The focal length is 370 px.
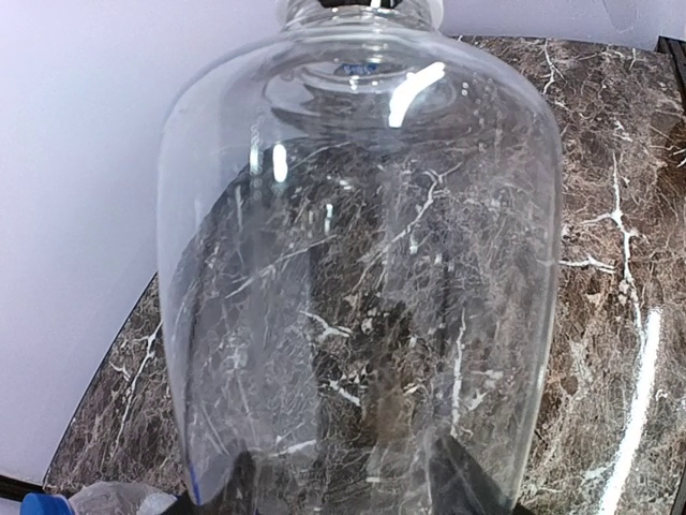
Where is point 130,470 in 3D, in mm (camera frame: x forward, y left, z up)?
(364, 258, -269)

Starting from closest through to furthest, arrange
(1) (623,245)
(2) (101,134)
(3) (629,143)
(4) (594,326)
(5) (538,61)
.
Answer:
(4) (594,326) < (1) (623,245) < (3) (629,143) < (2) (101,134) < (5) (538,61)

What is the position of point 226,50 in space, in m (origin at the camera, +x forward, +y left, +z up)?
(0.588, 0.197, 0.380)

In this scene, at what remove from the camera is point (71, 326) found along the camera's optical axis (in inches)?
18.48

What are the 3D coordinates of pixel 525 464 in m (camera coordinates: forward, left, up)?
(0.232, -0.151, -0.162)

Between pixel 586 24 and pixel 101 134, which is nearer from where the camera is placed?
pixel 101 134

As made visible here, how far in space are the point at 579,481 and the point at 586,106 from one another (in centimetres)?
45.7

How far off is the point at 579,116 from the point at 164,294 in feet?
2.105

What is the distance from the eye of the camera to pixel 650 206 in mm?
292

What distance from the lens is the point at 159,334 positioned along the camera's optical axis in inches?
18.67

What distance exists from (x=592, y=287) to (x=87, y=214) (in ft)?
2.102

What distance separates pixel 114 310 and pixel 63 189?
21.3 centimetres

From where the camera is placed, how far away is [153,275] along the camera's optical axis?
579 millimetres

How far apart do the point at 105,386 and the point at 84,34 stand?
20.63 inches

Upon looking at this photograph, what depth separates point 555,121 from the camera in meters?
0.406

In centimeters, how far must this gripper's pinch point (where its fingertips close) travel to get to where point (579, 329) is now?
27.8

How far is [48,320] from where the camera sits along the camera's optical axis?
1.434 feet

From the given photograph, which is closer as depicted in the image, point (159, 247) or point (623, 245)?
point (623, 245)

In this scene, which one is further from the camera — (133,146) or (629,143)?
(133,146)

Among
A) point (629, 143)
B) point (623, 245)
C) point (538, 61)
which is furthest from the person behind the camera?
point (538, 61)

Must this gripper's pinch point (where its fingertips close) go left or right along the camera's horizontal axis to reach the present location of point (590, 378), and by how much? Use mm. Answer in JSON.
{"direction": "right", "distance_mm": 211}

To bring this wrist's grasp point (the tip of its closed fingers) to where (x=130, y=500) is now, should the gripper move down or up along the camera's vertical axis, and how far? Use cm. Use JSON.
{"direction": "down", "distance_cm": 8.1}

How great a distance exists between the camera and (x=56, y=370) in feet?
1.485

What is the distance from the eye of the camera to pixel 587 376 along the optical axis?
246 millimetres

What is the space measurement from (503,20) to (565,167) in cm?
45.6

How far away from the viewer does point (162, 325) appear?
481mm

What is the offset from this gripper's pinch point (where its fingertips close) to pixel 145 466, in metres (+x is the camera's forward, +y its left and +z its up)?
(0.268, 0.233, -0.201)
